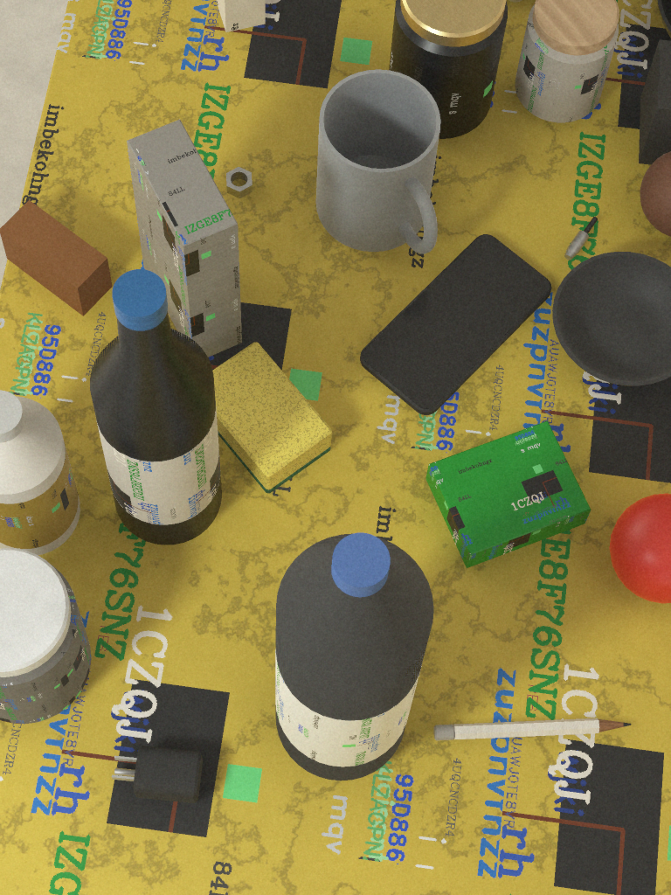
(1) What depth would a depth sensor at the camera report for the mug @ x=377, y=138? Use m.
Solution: 1.37 m.
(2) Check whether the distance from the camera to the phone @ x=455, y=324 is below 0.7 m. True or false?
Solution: False.
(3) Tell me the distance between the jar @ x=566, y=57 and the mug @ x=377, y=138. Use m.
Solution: 0.15 m.
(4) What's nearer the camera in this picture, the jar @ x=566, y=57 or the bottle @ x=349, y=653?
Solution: The bottle.
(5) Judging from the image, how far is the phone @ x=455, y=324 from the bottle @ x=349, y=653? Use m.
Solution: 0.42 m.
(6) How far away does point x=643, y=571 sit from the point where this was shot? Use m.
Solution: 1.21 m.
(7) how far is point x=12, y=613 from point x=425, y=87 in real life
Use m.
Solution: 0.48 m.
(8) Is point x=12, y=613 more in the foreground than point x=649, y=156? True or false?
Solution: True.
